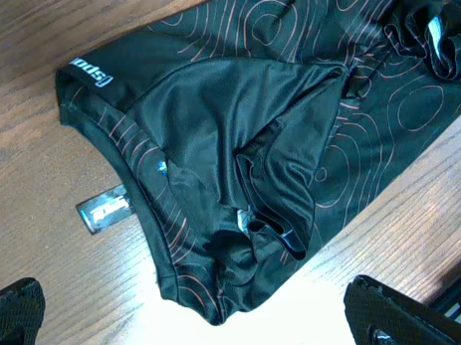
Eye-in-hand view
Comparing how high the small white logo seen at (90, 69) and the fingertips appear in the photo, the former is higher.
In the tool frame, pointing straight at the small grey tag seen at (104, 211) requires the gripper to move down.
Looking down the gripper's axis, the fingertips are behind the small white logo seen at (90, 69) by 0.217 m.
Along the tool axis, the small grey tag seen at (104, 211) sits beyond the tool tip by 0.181 m.
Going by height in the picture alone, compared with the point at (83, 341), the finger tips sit higher.
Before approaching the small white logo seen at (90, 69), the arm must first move 0.089 m to the left and 0.037 m up.
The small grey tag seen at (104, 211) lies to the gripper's left.
